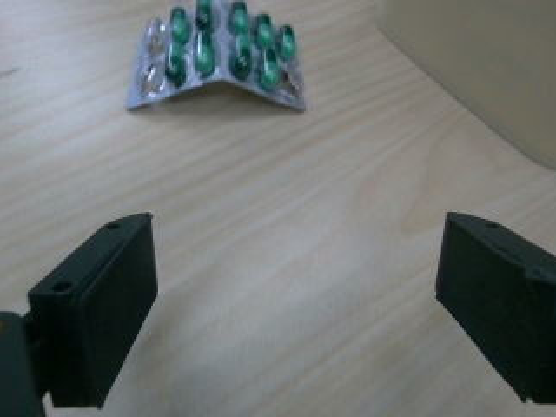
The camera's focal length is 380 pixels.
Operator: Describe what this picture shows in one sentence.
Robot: A blister pack of green capsules, with some pockets apparently empty, sits on a light wood-grain surface beyond the two dark jaws of a gripper, with part of a plain beige object at the upper right.
Operator: Say the depth of pixel x=351, y=23. [cm] Leave out the unit.
Robot: 21.0
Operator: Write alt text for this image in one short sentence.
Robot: A gripper's dark jaws face a blister pack of green capsules on a pale wooden surface.
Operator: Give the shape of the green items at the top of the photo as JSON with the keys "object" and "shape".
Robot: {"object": "green capsules", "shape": "elongated with rounded ends"}
Operator: Distance of the pack at x=216, y=54 from the lens, in cm? Leave out the unit.
Robot: 15.6
Operator: Distance between the pack at x=216, y=54 and pixel x=522, y=327 please
[cm] Leave out the unit.
Robot: 14.0
